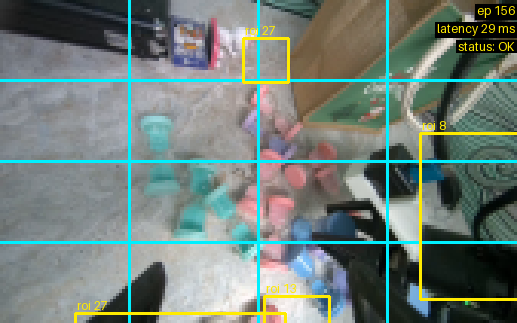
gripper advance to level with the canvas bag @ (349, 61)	255 millimeters
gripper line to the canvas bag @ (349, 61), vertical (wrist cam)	96 millimeters up
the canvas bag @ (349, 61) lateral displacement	147 millimeters to the right
